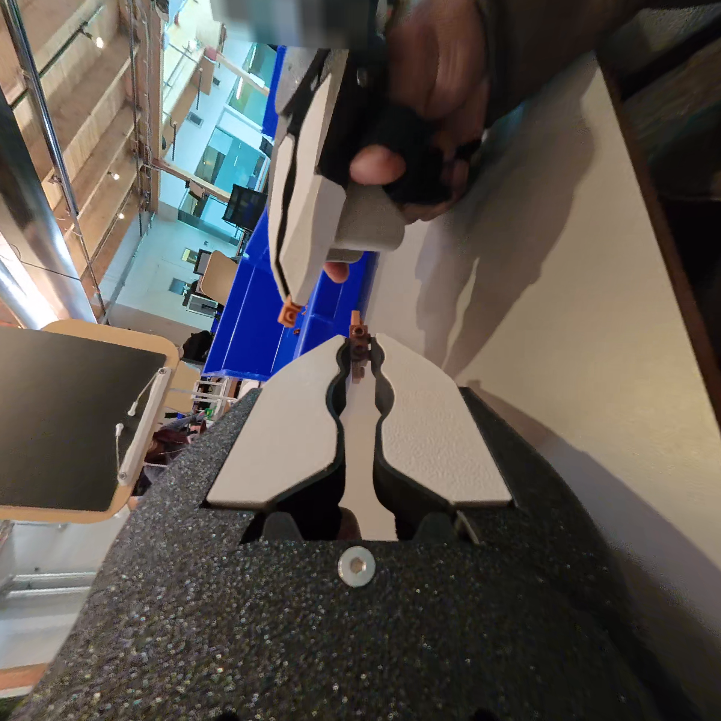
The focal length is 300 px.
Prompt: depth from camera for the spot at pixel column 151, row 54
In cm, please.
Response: Somewhere near 456.7 cm.

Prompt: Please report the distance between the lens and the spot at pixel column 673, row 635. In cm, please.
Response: 8.0 cm, roughly.

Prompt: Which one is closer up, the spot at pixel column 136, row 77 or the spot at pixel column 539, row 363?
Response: The spot at pixel column 539, row 363 is nearer the lens.

